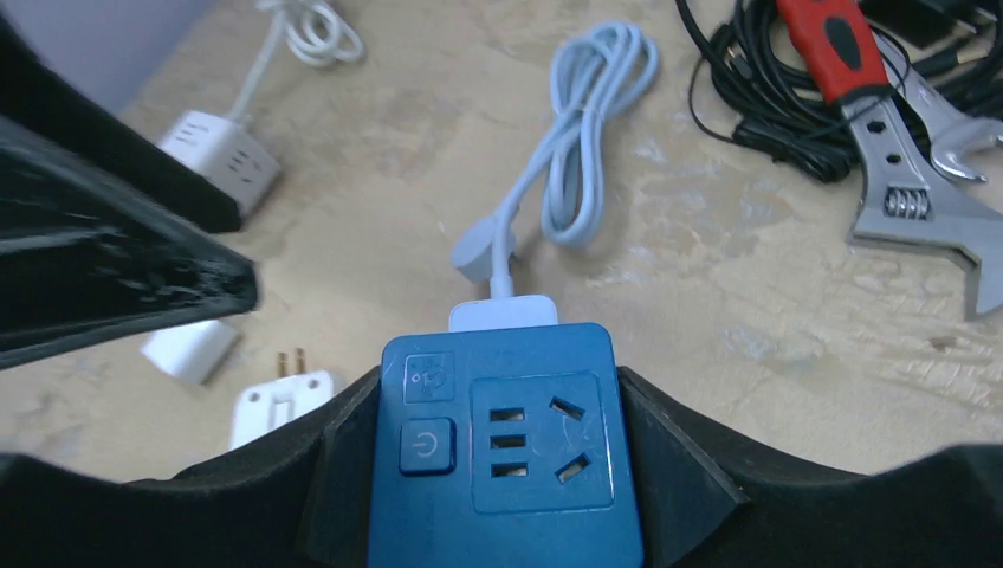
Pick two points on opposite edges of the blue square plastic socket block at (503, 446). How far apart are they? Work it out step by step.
Actual span: about 5.7 cm
Endpoints: (376, 446), (627, 446)
Span in the image = 627 - 376 = 251 px
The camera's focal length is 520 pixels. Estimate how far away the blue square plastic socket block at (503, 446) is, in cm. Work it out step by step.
Depth = focal length * actual span / span in the image = 520 * 5.7 / 251 = 11.8 cm
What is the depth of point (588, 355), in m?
0.125
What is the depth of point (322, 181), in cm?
38.8
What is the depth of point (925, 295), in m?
0.237
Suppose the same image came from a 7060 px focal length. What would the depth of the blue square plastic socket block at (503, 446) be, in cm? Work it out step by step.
Depth = focal length * actual span / span in the image = 7060 * 5.7 / 251 = 160.3 cm
